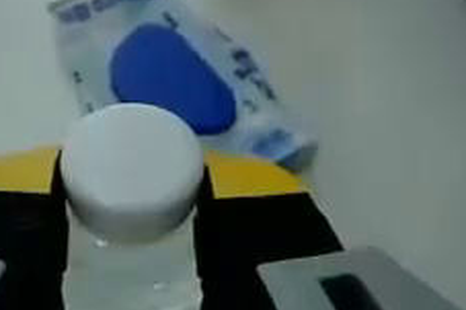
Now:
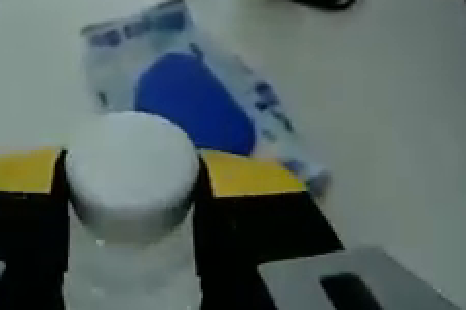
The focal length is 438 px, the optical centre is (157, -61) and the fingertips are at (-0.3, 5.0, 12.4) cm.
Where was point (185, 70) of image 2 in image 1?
[160, 41]
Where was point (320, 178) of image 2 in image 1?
[306, 149]
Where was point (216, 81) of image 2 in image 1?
[192, 50]
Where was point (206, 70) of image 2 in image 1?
[181, 40]
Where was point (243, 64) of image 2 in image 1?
[219, 31]
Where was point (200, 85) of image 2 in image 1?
[176, 56]
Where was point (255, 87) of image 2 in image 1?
[233, 54]
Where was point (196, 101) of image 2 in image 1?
[173, 73]
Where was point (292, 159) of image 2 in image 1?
[277, 129]
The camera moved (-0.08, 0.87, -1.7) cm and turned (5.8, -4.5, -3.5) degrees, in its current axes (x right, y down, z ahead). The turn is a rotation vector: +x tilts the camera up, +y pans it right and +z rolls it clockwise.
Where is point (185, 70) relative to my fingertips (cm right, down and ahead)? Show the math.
Same point in image 1: (160, 41)
Lens distortion: too large to triangulate
Estimated depth: about 36.1 cm
Right of the camera: about 2.4 cm
Down from the camera: about 11.2 cm
From the fingertips = (right, down, depth) - fingertips = (2.4, 11.2, 36.1) - (-0.3, 5.0, 12.4) = (2.7, 6.2, 23.7) cm
If I closed now, would that point be between the fingertips? no
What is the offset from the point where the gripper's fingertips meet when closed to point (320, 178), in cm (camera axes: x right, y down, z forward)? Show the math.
Same point in image 1: (306, 149)
Lens distortion: too large to triangulate
Estimated depth: about 26.8 cm
Right of the camera: about 11.9 cm
Down from the camera: about 17.4 cm
From the fingertips = (right, down, depth) - fingertips = (11.9, 17.4, 26.8) - (-0.3, 5.0, 12.4) = (12.2, 12.4, 14.4) cm
If I closed now, would that point be between the fingertips? no
